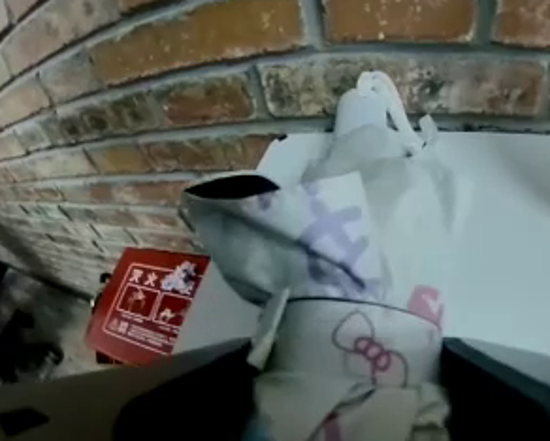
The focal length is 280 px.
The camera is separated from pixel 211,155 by 31 centimeters.
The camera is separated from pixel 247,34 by 20 centimeters.
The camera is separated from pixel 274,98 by 23 centimeters.
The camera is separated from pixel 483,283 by 12 centimeters.
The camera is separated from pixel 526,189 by 14 centimeters.
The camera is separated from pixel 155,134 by 32 centimeters.
